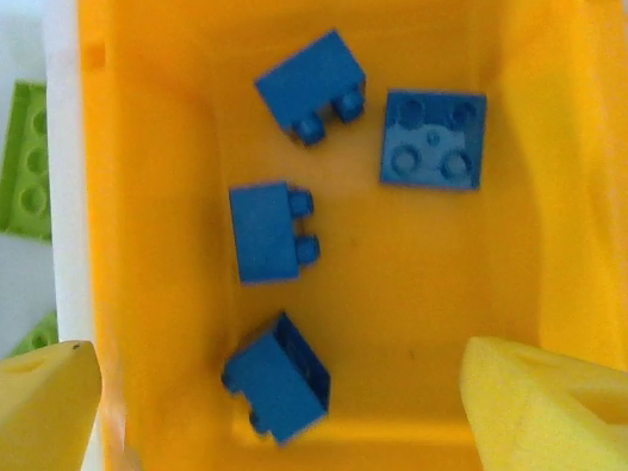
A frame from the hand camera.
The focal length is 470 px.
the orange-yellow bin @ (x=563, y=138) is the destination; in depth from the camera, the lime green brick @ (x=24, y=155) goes closer
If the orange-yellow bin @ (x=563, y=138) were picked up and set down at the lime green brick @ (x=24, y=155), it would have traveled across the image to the left.
